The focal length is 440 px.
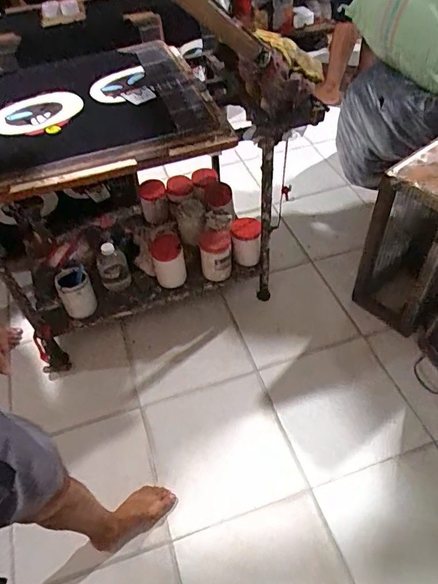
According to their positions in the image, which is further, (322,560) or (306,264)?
(306,264)

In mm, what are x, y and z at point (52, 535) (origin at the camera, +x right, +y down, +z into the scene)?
(-433, 633, 1143)

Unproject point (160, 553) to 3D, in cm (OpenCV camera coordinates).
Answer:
(-15.3, 68.4, 114.7)

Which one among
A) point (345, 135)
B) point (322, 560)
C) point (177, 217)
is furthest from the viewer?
point (345, 135)

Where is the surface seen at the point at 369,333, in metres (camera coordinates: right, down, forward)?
(0.565, 0.155, 1.645)

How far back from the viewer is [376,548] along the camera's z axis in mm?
1138

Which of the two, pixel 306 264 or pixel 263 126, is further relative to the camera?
pixel 306 264

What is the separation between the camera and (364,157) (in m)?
1.987

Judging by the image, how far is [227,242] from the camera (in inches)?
59.16

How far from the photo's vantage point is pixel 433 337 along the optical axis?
143.9 cm

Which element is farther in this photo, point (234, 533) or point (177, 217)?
point (177, 217)

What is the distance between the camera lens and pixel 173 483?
1250mm

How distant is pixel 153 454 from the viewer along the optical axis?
1.305 metres

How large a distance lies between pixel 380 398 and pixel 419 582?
49.5 centimetres

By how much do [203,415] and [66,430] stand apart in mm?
434

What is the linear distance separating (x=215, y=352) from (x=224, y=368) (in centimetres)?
7.3

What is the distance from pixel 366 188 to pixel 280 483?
1496mm

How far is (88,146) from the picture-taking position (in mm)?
1141

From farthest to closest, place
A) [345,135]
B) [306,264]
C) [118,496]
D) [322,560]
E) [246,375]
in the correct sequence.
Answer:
[345,135] > [306,264] > [246,375] > [118,496] > [322,560]

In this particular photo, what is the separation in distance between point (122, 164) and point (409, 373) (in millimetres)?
1165

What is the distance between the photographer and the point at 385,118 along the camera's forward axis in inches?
69.06

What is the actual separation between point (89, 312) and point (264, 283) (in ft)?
2.087

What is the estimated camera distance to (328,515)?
1187mm
